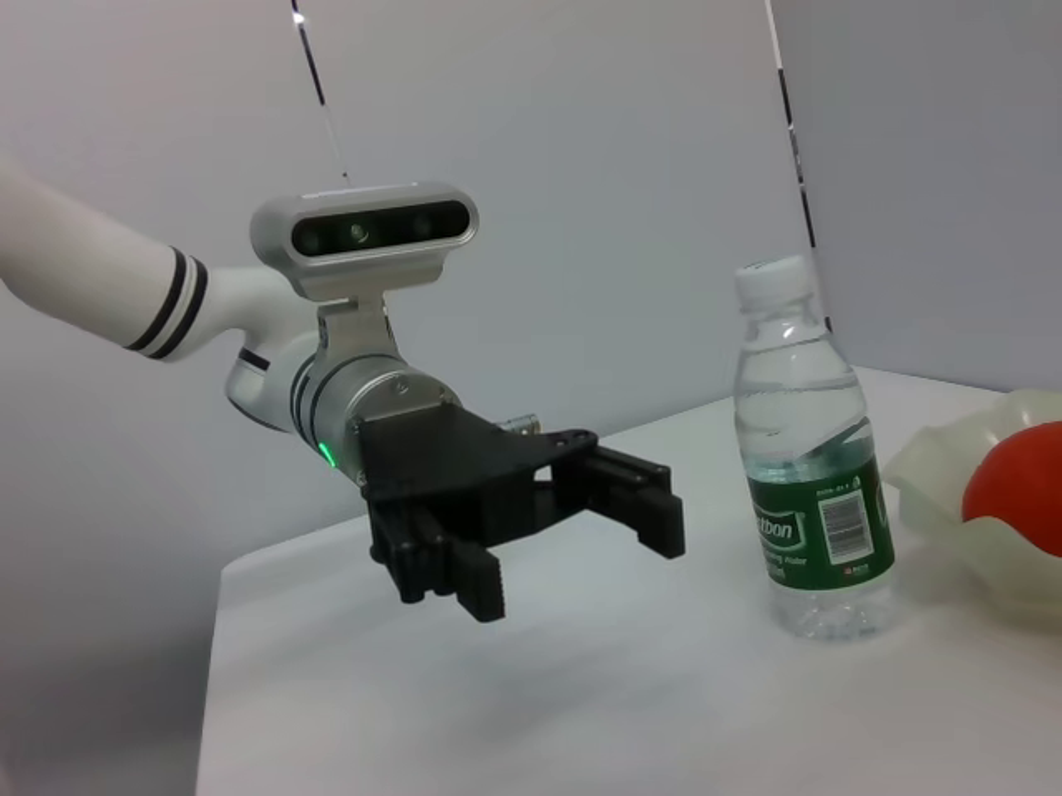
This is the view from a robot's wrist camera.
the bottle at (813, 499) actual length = 17.7 cm
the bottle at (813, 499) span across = 5.9 cm
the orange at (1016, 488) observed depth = 46.6 cm
